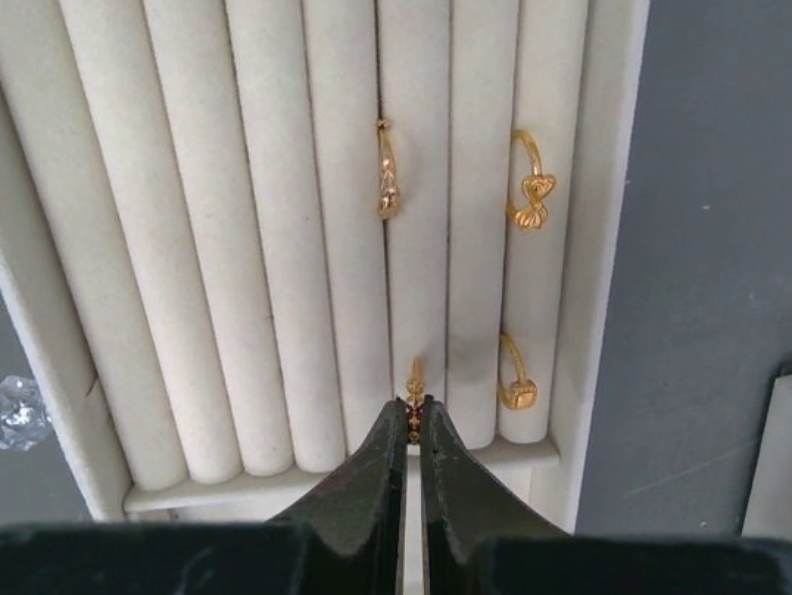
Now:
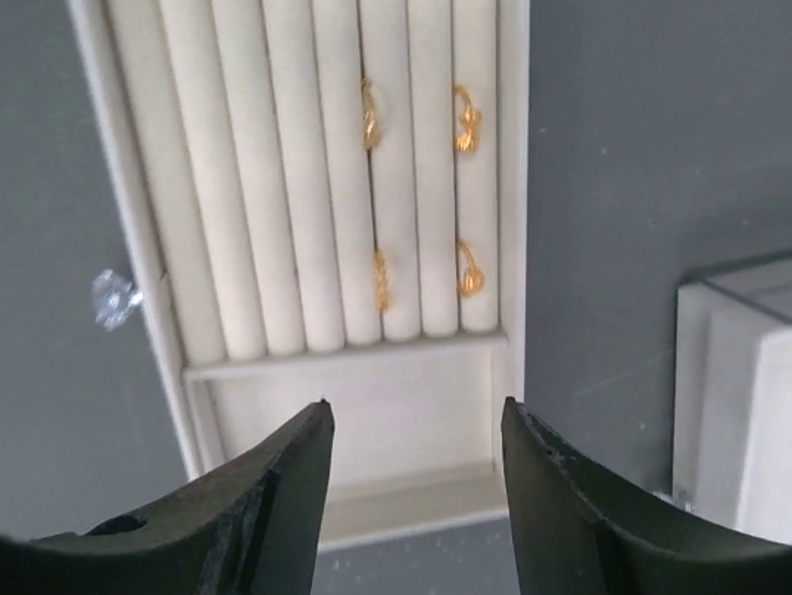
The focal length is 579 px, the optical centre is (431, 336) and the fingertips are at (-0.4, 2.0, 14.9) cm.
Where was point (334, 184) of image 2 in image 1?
[334, 262]
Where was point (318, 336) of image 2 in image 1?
[311, 452]
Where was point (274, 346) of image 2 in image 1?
[251, 464]
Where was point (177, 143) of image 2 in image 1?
[104, 213]
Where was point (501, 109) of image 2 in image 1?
[581, 159]
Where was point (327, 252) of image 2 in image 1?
[323, 350]
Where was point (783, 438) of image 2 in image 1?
out of view
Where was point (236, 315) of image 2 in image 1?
[197, 428]
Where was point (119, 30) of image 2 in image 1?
out of view
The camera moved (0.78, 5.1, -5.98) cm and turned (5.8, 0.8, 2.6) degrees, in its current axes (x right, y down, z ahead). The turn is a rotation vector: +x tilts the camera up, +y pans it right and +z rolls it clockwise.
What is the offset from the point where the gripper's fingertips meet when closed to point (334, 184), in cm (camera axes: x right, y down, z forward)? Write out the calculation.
Same point in image 1: (334, 262)
Lens distortion: small
With the camera's turn undone = (334, 262) rotated by (-5.8, -0.8, -2.6) degrees = (324, 326)
Parallax in y = 326 - 184 = 142 px
Pixels from centre = 326 - 336 = -10 px
Depth = (focal length · move down - pixels from centre · move ahead) / parallax = (579 · 5.1 - (-10) · (-5.98)) / 142 = (2952.9 - 59.8) / 142 = 2893.1 / 142 = 20.4 cm
Right of the camera = (x - centre x) · depth / focal length = (334 - 431) · 20.4 / 579 = -3.4 cm
Down from the camera = (y - centre y) · depth / focal length = (184 - 336) · 20.4 / 579 = -5.4 cm
Offset = (right, down, depth) - fingertips = (-3.4, -5.4, 20.4) - (-0.4, 2.0, 14.9) = (-3.0, -7.4, 5.5) cm
Between the fingers? no
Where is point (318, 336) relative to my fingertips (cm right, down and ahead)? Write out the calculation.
Same point in image 1: (311, 452)
Lens distortion: small
With the camera's turn undone = (311, 452) rotated by (-5.8, -0.8, -2.6) degrees = (306, 521)
Parallax in y = 521 - 336 = 185 px
Pixels from centre = 521 - 336 = 185 px
Depth = (focal length · move down - pixels from centre · move ahead) / parallax = (579 · 5.1 - 185 · (-5.98)) / 185 = (2952.9 - (-1106.3)) / 185 = 4059.2 / 185 = 21.9 cm
Right of the camera = (x - centre x) · depth / focal length = (318 - 431) · 21.9 / 579 = -4.3 cm
Down from the camera = (y - centre y) · depth / focal length = (336 - 336) · 21.9 / 579 = 0.0 cm
Offset = (right, down, depth) - fingertips = (-4.3, 0.0, 21.9) - (-0.4, 2.0, 14.9) = (-3.9, -2.0, 7.0) cm
Between the fingers? no
